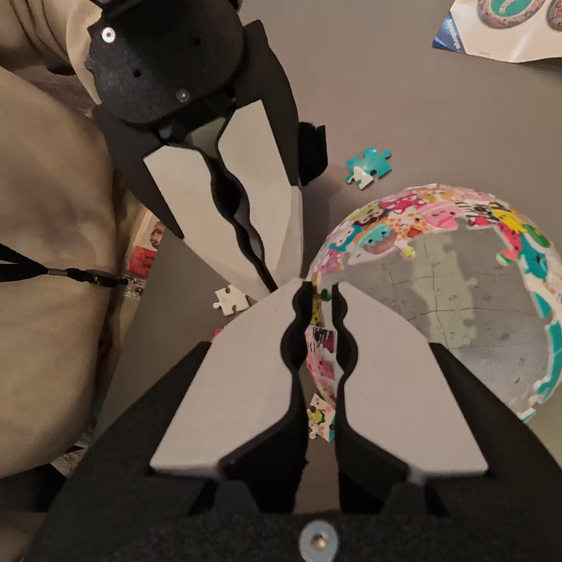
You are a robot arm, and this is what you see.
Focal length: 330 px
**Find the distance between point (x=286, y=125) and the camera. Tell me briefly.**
Roughly 15.8 cm from the viewpoint.

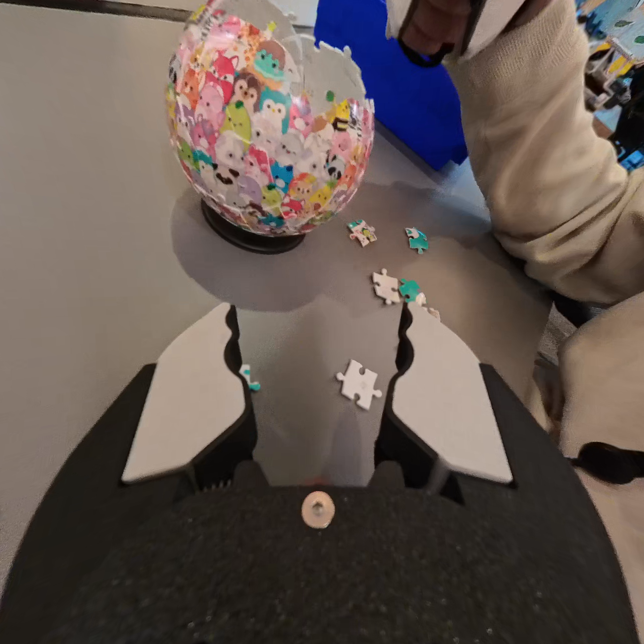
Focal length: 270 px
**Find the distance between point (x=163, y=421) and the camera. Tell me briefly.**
Roughly 6.9 cm from the viewpoint.

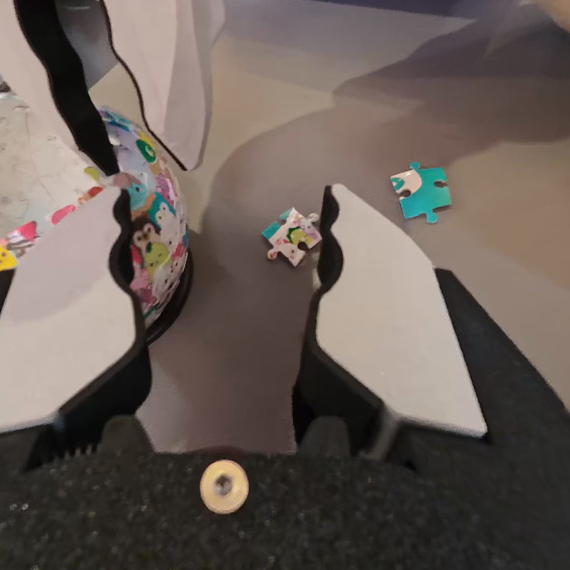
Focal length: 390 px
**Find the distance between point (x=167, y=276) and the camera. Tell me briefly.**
Roughly 16.7 cm from the viewpoint.

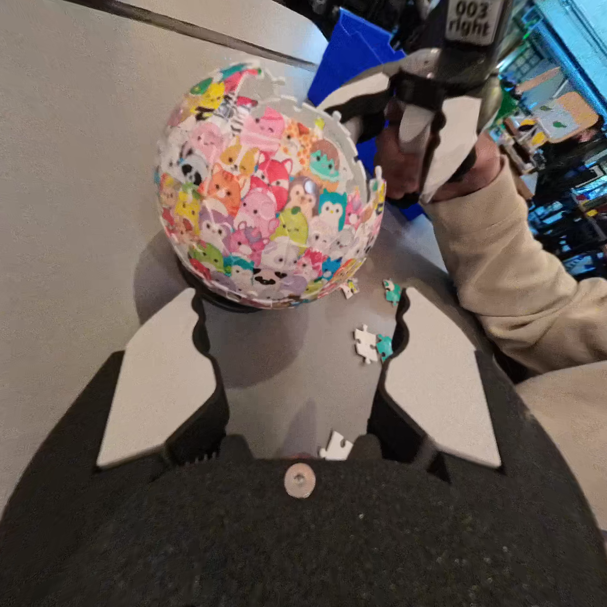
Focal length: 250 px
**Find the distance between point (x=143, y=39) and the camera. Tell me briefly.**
Roughly 25.5 cm from the viewpoint.

